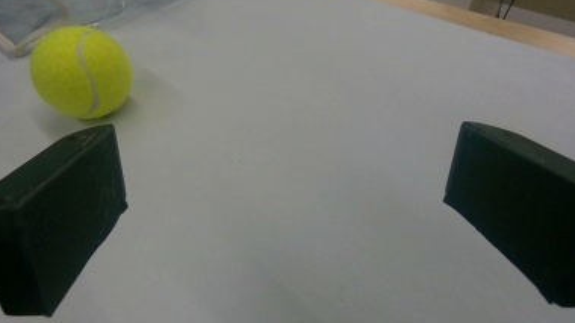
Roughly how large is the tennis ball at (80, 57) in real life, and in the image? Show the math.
Physical size ≈ 6.2 cm
Opposite edges: (80, 26), (80, 117)
Apparent size = 117 − 26 = 91 px
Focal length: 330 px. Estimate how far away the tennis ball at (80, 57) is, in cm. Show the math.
Distance from the camera = focal length × physical size ÷ apparent size = 330 × 6.2 ÷ 91 = 22.5 cm
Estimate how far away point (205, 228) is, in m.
0.190
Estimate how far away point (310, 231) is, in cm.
18.8
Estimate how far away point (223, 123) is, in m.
0.252
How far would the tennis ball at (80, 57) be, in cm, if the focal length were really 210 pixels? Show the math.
Distance from the camera = focal length × physical size ÷ apparent size = 210 × 6.2 ÷ 91 = 14.3 cm
